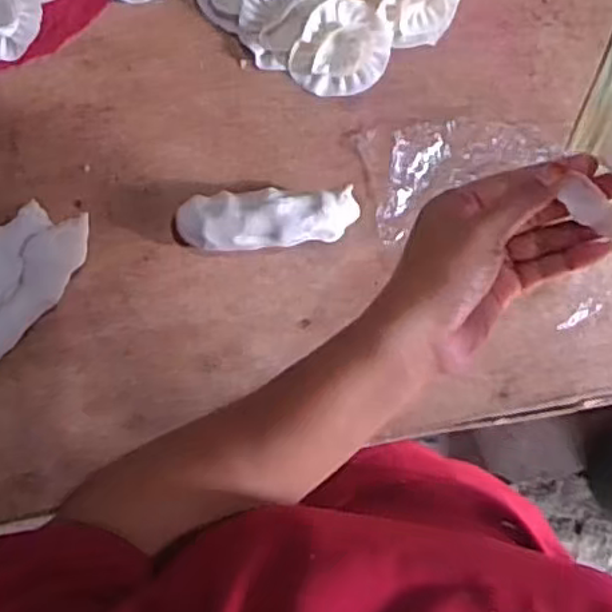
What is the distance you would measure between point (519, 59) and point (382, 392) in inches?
13.68

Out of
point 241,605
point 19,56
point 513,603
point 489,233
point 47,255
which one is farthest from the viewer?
point 19,56

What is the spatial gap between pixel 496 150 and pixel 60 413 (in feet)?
1.253

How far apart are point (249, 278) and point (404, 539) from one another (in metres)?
0.261

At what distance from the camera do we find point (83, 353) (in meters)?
0.539

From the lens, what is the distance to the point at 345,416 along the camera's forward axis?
0.406 meters

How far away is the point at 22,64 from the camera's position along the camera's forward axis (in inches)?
22.28

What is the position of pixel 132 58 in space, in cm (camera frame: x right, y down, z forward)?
(-13.5, -19.4, 57.9)

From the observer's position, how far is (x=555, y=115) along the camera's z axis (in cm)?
61.2

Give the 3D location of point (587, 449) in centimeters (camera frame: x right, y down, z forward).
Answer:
(54.5, 27.8, 154.3)

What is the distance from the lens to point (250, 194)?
0.541 m

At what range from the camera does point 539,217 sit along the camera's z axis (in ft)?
1.417

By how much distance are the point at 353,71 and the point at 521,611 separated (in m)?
0.411

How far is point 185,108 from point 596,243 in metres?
0.315

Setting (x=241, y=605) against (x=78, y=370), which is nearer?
(x=241, y=605)

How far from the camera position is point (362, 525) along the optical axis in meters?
0.357

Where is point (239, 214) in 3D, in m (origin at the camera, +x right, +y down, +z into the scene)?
(-0.047, -0.065, 0.532)

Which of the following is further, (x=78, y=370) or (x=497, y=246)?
(x=78, y=370)

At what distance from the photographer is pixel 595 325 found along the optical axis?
588 millimetres

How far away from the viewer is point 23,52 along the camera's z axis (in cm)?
56.7

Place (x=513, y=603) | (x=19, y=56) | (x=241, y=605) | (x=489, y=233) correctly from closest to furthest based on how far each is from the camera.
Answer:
(x=241, y=605) → (x=513, y=603) → (x=489, y=233) → (x=19, y=56)

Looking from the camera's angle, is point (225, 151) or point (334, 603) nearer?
point (334, 603)

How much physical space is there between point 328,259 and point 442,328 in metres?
0.191
